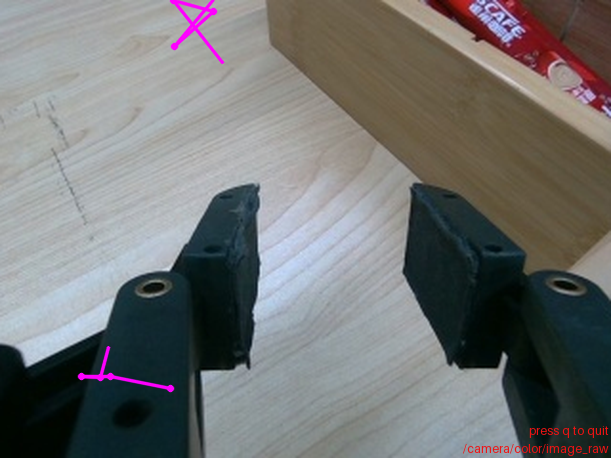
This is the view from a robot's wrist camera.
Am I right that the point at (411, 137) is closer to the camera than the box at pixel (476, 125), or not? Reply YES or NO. NO
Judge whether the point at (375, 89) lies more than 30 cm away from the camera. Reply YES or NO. NO
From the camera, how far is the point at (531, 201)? 16.0 cm
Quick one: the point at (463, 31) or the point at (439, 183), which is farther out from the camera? the point at (439, 183)
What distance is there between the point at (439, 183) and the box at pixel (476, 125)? 4.3 cm
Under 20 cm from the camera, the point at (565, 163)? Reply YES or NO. YES
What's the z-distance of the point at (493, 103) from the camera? 15.4 cm
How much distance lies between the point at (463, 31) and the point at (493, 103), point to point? 3.3 cm
